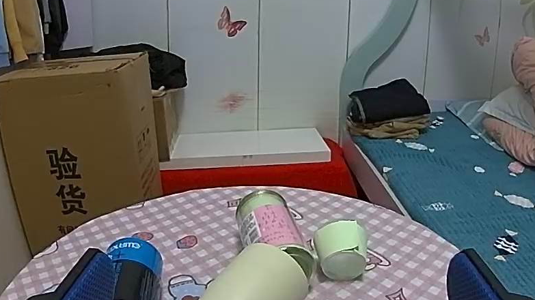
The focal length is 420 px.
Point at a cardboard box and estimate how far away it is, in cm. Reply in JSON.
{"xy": [168, 99], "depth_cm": 164.3}
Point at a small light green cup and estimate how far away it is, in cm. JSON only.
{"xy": [339, 241], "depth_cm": 44.4}
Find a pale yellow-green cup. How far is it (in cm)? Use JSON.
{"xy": [259, 290], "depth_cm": 34.6}
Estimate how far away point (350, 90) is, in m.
1.904
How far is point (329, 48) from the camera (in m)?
1.865
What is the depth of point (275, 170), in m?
1.600
